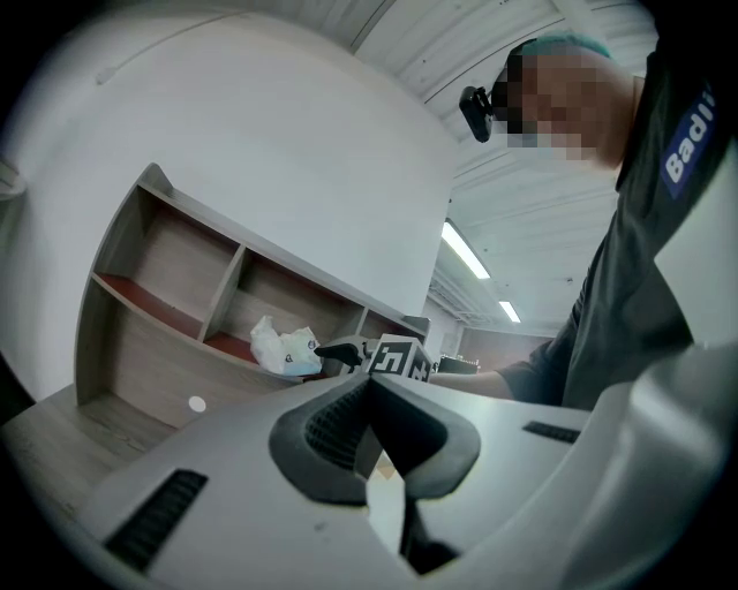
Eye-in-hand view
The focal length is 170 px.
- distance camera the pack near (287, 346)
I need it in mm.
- 329 mm
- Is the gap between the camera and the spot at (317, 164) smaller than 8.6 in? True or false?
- false
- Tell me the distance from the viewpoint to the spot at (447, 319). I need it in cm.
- 470.5 cm
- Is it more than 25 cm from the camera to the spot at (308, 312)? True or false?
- true
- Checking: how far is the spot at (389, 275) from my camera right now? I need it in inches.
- 25.6 in
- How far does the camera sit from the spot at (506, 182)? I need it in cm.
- 125.8 cm
